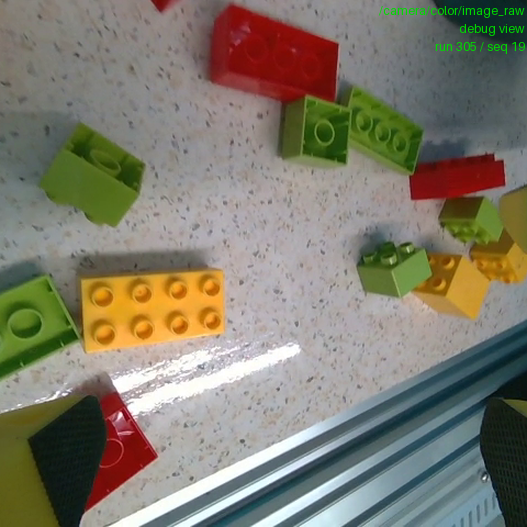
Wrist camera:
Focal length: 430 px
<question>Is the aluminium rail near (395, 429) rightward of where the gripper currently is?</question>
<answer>yes</answer>
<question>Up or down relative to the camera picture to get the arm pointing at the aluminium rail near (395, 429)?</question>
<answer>Down, in the camera frame.</answer>
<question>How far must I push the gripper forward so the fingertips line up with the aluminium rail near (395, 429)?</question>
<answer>About 16 centimeters, forward only.</answer>
